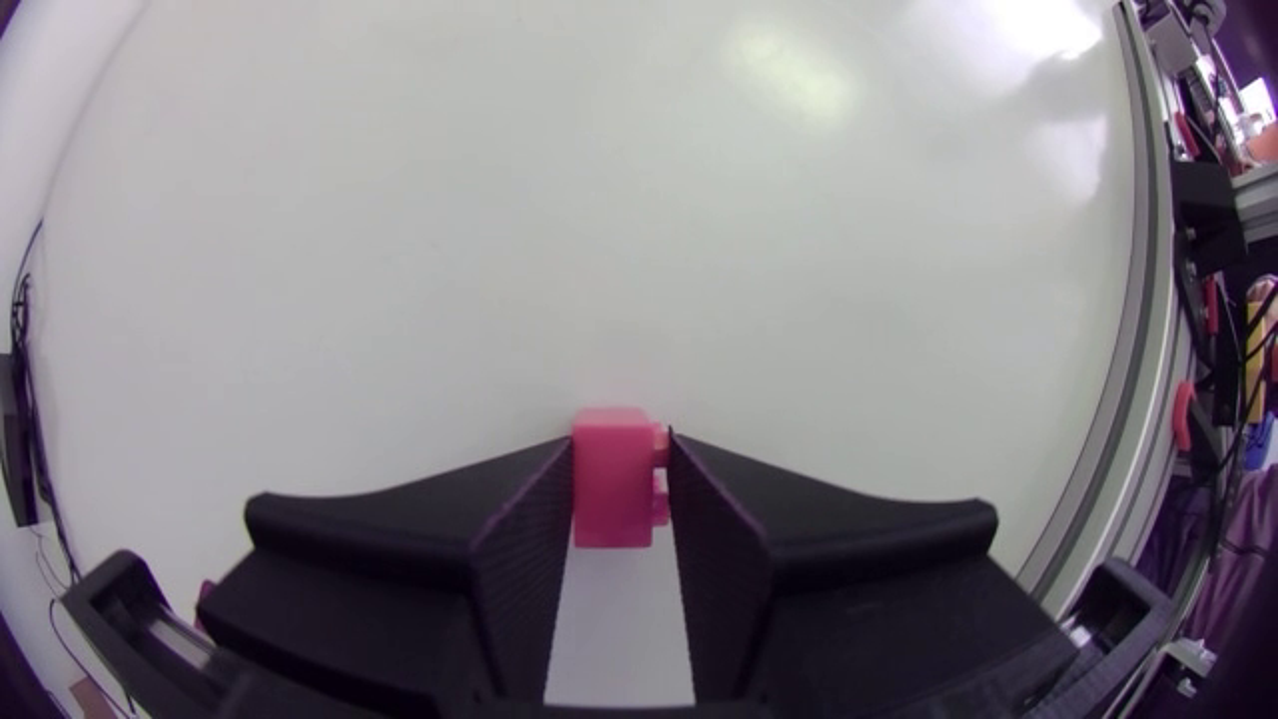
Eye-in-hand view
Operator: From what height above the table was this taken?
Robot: ~14.0 centimetres
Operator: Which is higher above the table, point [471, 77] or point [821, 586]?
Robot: point [821, 586]
